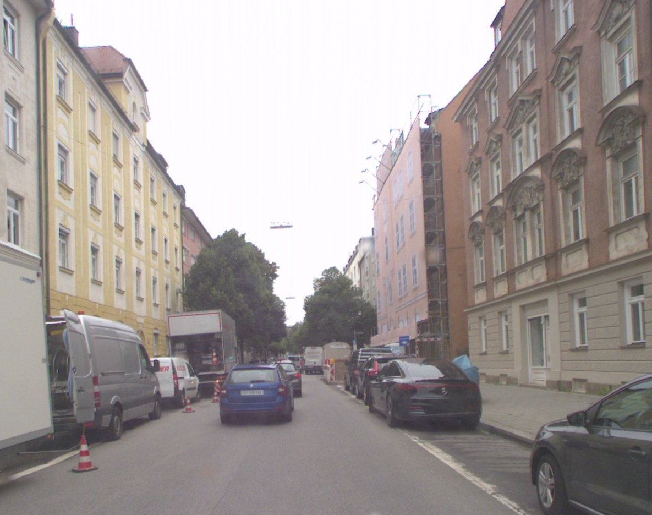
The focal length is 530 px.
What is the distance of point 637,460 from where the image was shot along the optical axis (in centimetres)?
382

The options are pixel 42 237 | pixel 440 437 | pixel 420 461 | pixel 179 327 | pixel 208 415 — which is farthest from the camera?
pixel 179 327

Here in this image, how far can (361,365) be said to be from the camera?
19.1 meters

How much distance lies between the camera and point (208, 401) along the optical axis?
1947 centimetres

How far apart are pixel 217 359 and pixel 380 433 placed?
1488cm

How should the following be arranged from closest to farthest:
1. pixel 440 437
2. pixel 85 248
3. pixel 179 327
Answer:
1. pixel 440 437
2. pixel 179 327
3. pixel 85 248

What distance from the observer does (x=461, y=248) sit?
108 ft

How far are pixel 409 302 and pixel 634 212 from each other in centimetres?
2156

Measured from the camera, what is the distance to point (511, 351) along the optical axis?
2320 cm

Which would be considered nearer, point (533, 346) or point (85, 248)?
point (533, 346)

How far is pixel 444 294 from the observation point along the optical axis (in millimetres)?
33499

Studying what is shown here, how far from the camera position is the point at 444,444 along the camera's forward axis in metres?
9.18

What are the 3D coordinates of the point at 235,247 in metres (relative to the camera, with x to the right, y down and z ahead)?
(-7.62, -0.76, 44.54)

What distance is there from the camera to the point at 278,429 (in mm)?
11081

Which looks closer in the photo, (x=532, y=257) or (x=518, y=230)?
(x=532, y=257)

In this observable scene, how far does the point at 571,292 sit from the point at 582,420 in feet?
49.6

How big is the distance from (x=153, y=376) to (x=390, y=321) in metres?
32.4

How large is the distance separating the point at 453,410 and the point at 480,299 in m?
17.1

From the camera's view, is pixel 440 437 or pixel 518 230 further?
pixel 518 230

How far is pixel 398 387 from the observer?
11.3m

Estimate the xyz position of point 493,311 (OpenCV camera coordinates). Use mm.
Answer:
(7585, 2574, 25569)

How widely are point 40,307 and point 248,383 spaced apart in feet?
18.4

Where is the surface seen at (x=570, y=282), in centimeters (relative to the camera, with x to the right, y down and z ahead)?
(790, 93, 1859)
